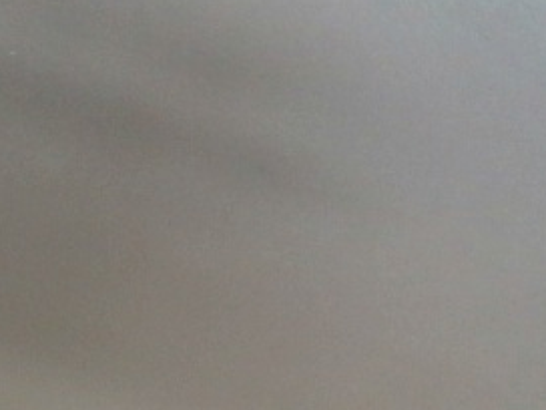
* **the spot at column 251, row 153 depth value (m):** 0.548
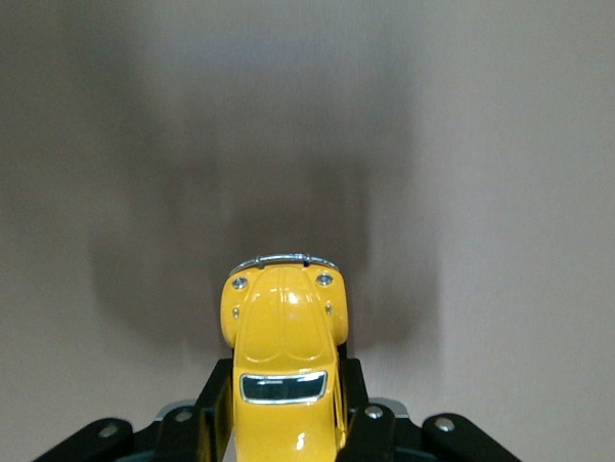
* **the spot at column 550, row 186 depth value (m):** 0.150
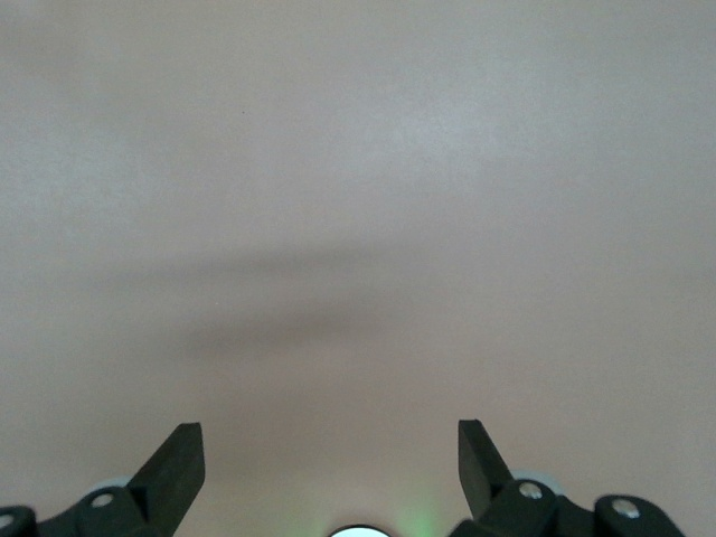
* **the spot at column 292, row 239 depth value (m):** 0.615
